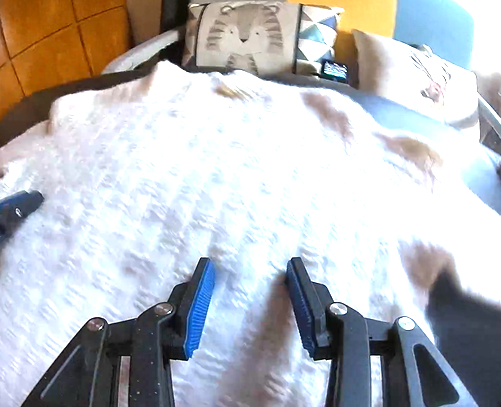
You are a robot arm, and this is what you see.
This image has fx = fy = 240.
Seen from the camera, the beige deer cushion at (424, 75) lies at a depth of 46.9cm.
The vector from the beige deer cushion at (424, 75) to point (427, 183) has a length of 60.6cm.
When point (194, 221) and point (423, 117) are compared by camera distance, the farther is point (423, 117).
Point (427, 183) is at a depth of 15.1cm.
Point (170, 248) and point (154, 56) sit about 76.1cm from each other.
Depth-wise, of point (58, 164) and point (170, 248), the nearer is point (170, 248).
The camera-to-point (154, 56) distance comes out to 61.6cm.
